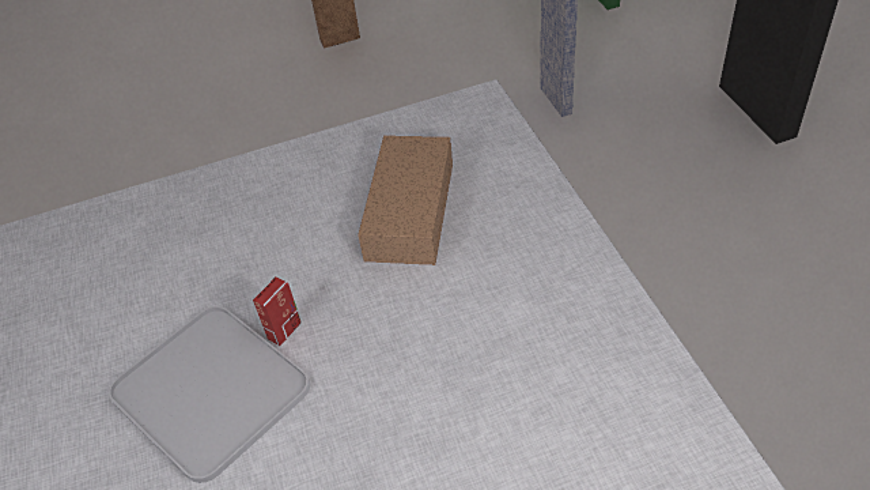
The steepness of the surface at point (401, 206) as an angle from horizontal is 0 degrees.
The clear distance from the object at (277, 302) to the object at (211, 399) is 0.2 inches.
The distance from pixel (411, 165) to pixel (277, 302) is 11.2 inches.
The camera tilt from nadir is 42 degrees.
